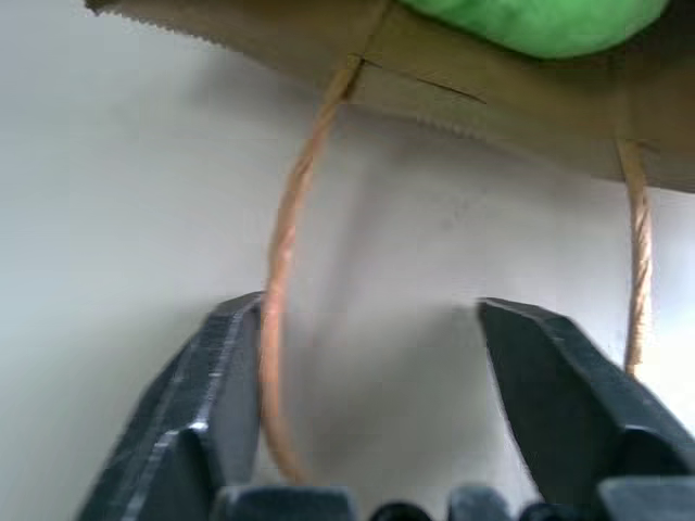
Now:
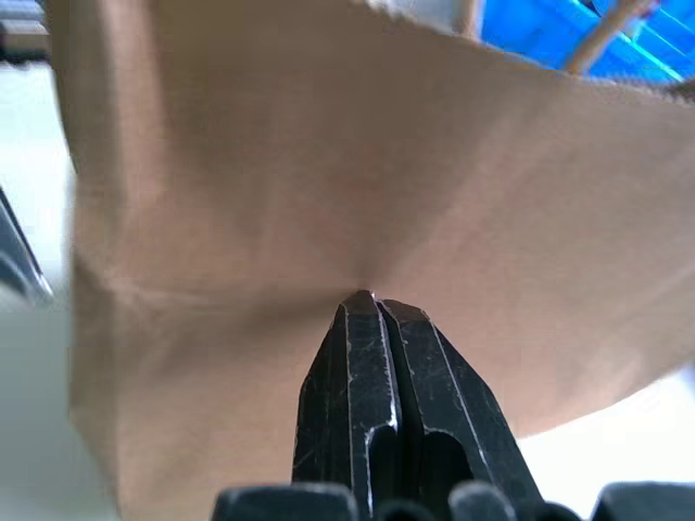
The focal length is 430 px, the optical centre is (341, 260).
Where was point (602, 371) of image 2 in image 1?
out of view
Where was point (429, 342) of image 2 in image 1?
on the gripper
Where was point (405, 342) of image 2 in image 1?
on the gripper
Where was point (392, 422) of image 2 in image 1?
on the gripper
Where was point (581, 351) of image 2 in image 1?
out of view
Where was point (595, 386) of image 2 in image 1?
out of view
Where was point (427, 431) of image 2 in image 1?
on the gripper
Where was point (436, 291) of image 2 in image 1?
out of view
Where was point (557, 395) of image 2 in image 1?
out of view
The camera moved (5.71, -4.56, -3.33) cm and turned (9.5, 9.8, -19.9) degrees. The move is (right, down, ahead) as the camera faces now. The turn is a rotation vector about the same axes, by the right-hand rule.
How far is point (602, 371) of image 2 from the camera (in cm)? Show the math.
Same point in image 1: out of view, so can't triangulate
Estimated depth ≈ 17.5 cm
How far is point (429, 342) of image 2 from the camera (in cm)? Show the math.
Same point in image 1: it moves with the camera, so can't triangulate
Estimated depth ≈ 7.2 cm
